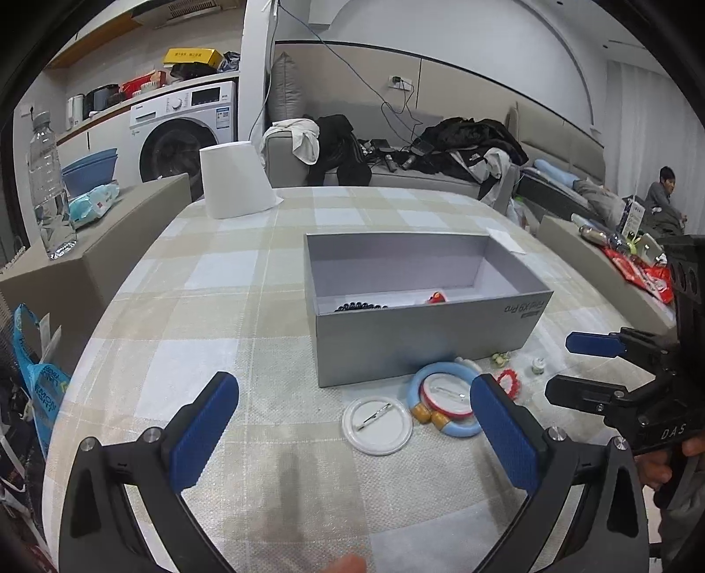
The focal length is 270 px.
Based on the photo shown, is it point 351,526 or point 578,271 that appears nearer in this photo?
point 351,526

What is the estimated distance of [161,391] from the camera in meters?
0.151

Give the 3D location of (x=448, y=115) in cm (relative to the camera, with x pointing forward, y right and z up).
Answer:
(156.8, 70.6, 136.5)

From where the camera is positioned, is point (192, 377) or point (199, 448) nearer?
point (199, 448)

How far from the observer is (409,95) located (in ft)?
4.820

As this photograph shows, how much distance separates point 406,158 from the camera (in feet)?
4.038

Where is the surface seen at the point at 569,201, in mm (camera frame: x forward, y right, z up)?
(1328, 1489, 688)

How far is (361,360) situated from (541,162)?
7.917 feet

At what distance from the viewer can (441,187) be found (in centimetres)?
123.4

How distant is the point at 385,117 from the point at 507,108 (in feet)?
3.690

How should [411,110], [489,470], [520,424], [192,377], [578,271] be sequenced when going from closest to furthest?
1. [520,424]
2. [489,470]
3. [192,377]
4. [578,271]
5. [411,110]

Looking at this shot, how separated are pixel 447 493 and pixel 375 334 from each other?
0.103 metres

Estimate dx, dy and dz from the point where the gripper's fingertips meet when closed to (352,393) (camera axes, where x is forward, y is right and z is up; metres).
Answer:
(0.040, 0.000, -0.026)

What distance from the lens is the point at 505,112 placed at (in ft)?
5.065

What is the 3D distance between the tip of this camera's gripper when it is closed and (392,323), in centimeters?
3.6

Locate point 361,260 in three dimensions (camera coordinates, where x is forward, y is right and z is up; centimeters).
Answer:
(23.1, 0.7, 3.5)

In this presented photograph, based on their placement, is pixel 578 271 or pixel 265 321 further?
pixel 578 271

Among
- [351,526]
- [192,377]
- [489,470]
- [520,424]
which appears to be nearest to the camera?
[520,424]

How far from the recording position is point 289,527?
0.099 metres

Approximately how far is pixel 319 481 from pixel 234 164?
421 mm

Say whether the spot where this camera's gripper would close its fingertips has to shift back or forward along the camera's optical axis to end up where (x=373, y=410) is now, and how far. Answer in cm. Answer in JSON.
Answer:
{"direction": "forward", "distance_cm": 3.1}

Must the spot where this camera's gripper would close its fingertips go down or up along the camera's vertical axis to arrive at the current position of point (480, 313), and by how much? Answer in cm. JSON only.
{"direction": "up", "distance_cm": 2.7}

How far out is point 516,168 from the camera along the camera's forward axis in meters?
1.214

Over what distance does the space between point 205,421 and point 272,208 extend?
0.420 m

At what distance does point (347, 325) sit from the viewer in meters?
0.141

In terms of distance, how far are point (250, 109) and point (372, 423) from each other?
141.7 cm

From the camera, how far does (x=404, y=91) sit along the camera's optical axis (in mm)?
1445
